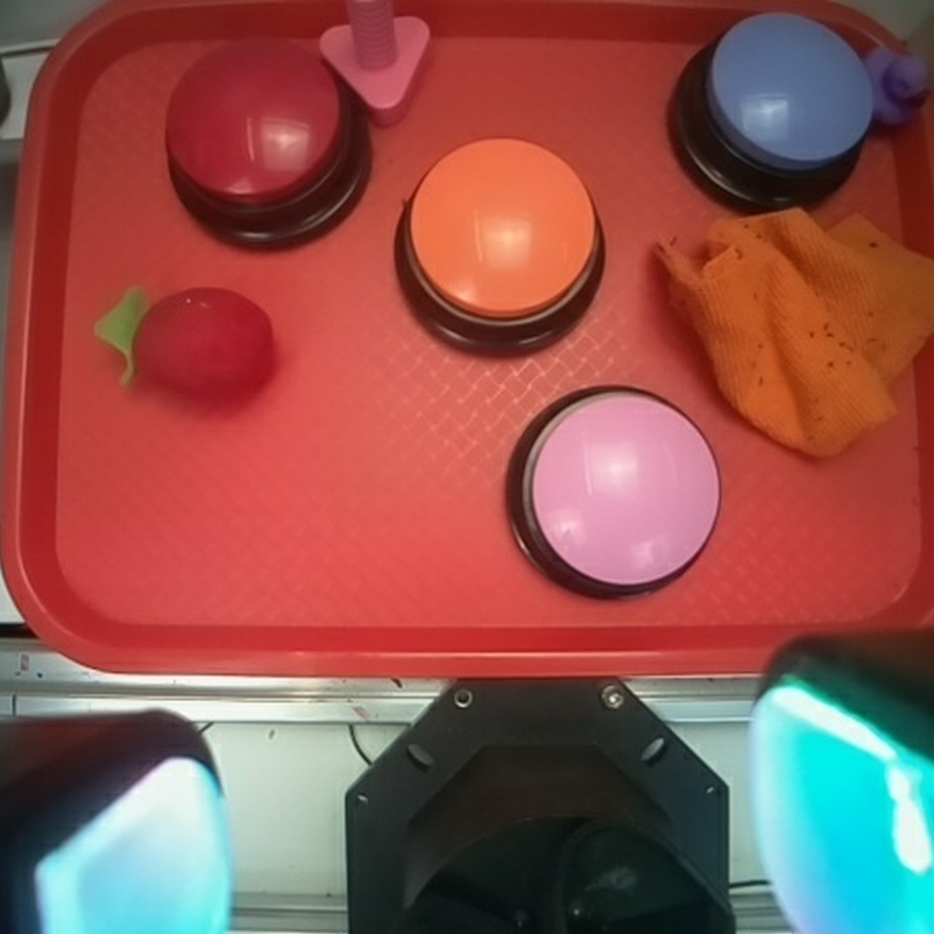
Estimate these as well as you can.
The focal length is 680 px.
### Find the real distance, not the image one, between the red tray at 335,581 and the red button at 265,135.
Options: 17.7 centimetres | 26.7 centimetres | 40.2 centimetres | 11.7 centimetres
17.7 centimetres

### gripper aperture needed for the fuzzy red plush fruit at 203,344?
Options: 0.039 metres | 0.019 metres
0.039 metres

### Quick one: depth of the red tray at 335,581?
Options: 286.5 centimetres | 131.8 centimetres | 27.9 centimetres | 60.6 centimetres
27.9 centimetres

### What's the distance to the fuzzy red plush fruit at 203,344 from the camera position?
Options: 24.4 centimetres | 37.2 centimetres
24.4 centimetres

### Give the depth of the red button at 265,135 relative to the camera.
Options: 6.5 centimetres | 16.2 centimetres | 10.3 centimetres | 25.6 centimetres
25.6 centimetres

